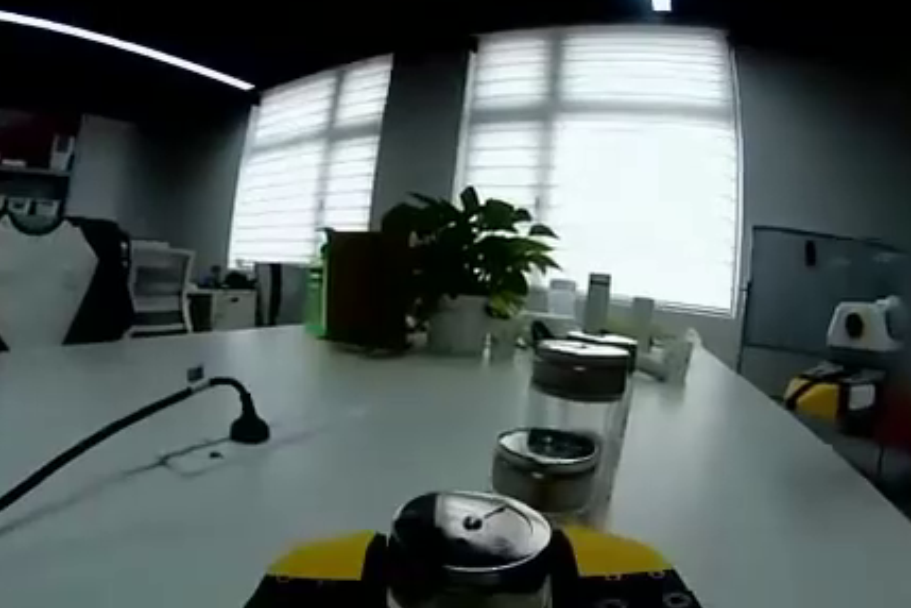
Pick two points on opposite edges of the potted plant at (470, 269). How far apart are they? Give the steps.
Physical size: about 35.3 cm
Edge pixels: (398, 204), (516, 311)
Apparent size = sqrt((516 - 398)^2 + (311 - 204)^2) = 159 px
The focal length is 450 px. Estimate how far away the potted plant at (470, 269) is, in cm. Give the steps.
Depth = focal length * physical size / apparent size = 450 * 35.3 / 159 = 99.9 cm
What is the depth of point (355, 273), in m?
0.98
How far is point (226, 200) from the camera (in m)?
3.72
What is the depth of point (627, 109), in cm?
231.6
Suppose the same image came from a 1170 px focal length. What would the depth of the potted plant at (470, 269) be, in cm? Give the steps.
Depth = focal length * physical size / apparent size = 1170 * 35.3 / 159 = 259.8 cm
